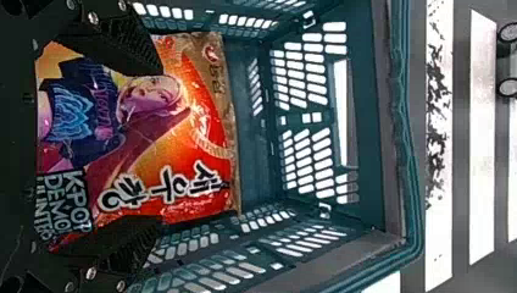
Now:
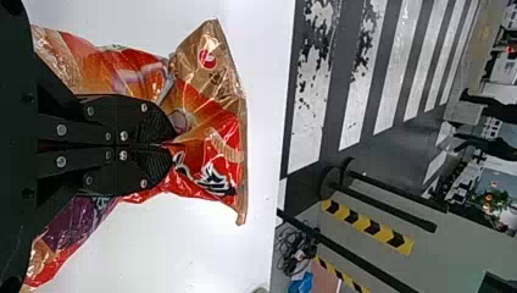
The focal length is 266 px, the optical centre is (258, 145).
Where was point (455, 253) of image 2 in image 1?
out of view
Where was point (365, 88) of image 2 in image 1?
[446, 213]
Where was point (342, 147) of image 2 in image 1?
[431, 284]
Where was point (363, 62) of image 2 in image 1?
[438, 185]
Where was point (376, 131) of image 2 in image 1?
[472, 260]
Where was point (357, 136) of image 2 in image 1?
[448, 269]
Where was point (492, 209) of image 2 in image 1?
out of view
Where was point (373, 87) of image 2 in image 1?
[456, 211]
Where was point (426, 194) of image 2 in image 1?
out of view
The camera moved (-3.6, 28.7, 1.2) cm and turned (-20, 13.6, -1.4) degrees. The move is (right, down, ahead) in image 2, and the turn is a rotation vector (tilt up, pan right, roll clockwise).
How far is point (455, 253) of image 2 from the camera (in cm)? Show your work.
In image 1: out of view, so can't triangulate
Depth ≈ 191.8 cm
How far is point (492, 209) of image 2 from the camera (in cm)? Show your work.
In image 1: out of view, so can't triangulate
Depth ≈ 784.7 cm
